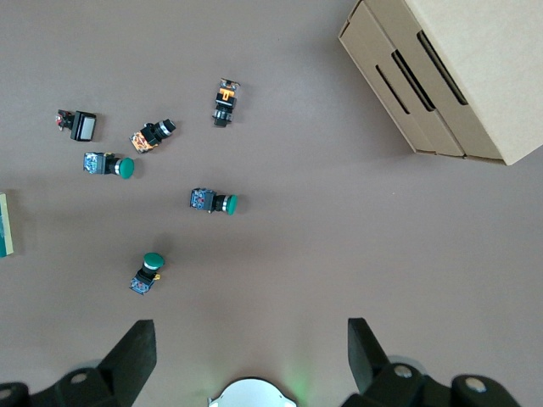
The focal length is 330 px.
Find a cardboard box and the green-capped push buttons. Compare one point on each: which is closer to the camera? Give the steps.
Cardboard box: pixel (458, 76), depth ≈ 32.0 cm
Green-capped push buttons: pixel (214, 201), depth ≈ 58.9 cm
Compare the depths: 32.0 < 58.9
Closer: cardboard box
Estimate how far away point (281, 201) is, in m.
0.609
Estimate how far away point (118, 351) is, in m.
0.120
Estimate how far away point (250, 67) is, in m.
0.561
